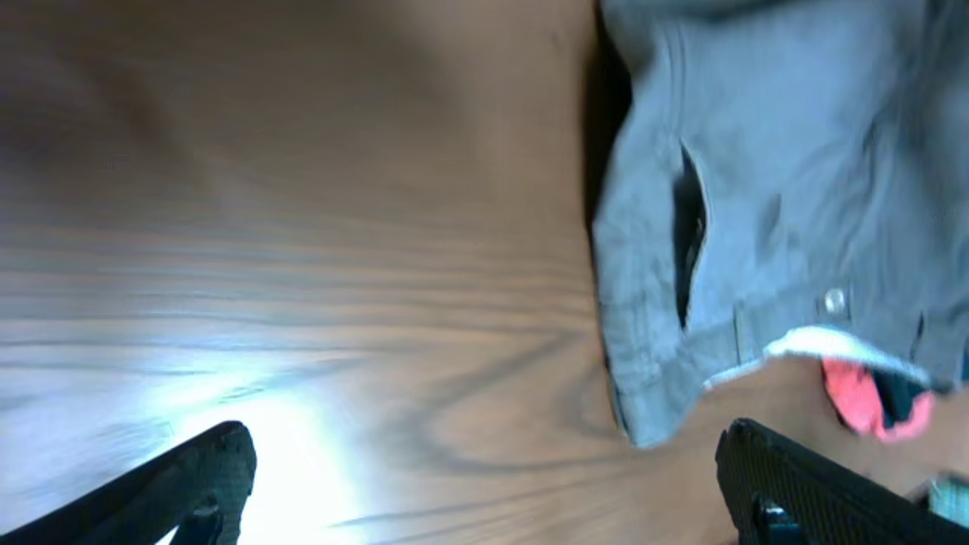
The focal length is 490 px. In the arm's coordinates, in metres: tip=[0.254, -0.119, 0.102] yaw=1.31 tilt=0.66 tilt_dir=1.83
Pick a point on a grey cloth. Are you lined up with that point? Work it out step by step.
Grey cloth: at (839, 194)
Where the gripper would land if lowered straight down: (318, 322)
Offset right in the picture ≈ 0.393 m
Offset up in the picture ≈ 0.056 m
Picture right, in the arm's axes = (cos(yaw), sin(yaw)) = (cos(1.31), sin(1.31)) = (0.258, 0.966)
Picture up, in the arm's axes = (-sin(yaw), cos(yaw)) = (-0.966, 0.258)
Move = offset right * picture right + offset up * picture up = 0.393 * (0.258, 0.966) + 0.056 * (-0.966, 0.258) = (0.047, 0.394) m
Goal = tip + move = (0.254, -0.119) + (0.047, 0.394) = (0.301, 0.275) m
Distance to move = sqrt(0.047^2 + 0.394^2) = 0.397 m
Lined up (within 0.02 m)? 0.397 >= 0.02, so no
